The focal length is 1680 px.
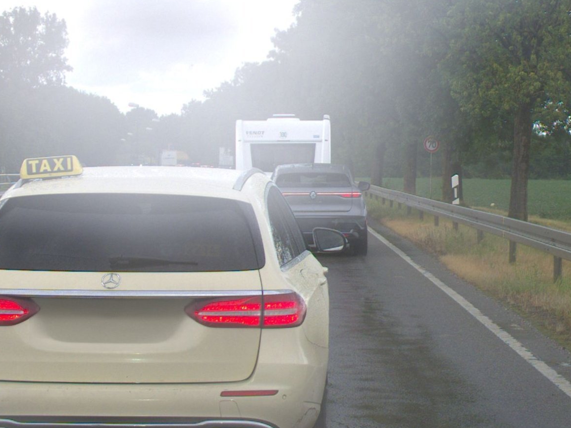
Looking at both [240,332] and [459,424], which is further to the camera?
[459,424]

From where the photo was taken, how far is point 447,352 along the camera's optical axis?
1319 centimetres

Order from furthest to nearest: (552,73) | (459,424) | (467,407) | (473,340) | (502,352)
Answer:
(552,73) → (473,340) → (502,352) → (467,407) → (459,424)

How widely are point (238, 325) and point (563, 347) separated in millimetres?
7245

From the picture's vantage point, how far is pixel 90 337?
687 centimetres

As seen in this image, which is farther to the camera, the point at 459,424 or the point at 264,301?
the point at 459,424

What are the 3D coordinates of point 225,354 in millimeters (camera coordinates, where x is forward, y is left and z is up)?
(7046, 250, -582)

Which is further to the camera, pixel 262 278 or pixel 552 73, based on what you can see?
pixel 552 73

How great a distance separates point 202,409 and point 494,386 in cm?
470

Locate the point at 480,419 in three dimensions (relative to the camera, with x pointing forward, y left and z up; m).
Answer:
(10.04, -1.17, -1.22)

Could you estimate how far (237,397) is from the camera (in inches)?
275

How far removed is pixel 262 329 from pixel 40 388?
0.95 metres

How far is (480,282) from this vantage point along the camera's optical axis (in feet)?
68.7

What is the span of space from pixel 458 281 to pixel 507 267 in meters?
1.67

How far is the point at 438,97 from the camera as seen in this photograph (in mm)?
63999

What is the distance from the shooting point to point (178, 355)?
7.02m

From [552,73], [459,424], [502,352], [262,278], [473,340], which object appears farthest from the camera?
[552,73]

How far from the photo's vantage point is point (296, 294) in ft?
23.9

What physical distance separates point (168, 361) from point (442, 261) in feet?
61.2

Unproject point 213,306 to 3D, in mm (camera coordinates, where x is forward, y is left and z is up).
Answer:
(7026, 300, -382)

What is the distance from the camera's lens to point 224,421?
22.8ft

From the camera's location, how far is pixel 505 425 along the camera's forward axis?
9.81 metres

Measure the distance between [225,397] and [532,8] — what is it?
36149 mm
